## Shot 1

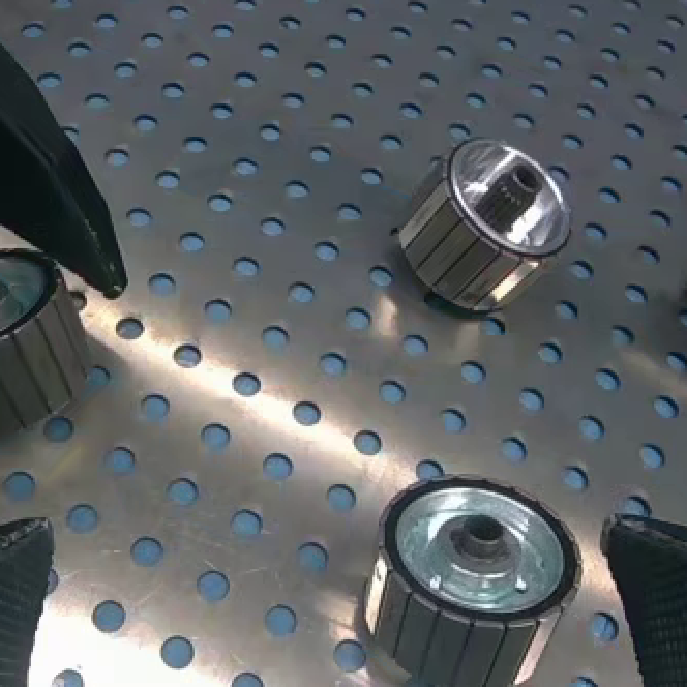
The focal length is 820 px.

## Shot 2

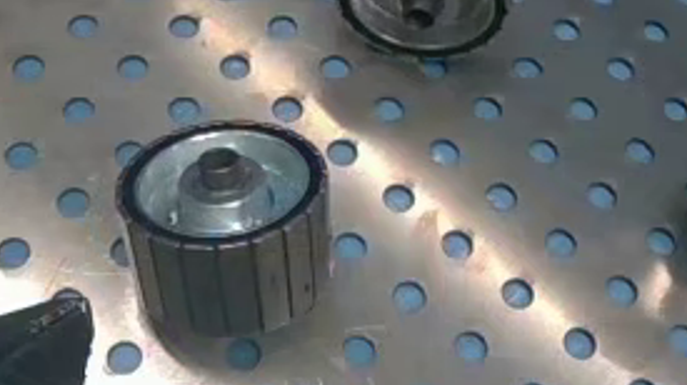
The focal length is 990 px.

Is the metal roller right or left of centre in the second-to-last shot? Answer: right
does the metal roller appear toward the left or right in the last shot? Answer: left
